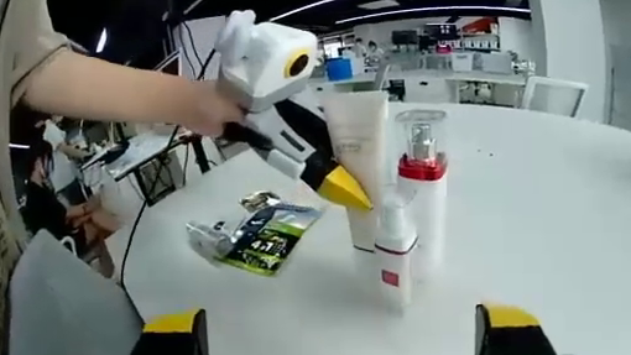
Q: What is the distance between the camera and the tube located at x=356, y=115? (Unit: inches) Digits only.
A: 8.1
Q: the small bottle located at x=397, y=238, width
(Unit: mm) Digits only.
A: 28
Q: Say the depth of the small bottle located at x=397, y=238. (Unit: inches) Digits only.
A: 7.1
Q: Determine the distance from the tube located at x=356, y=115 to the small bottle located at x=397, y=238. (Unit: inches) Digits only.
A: 4.0
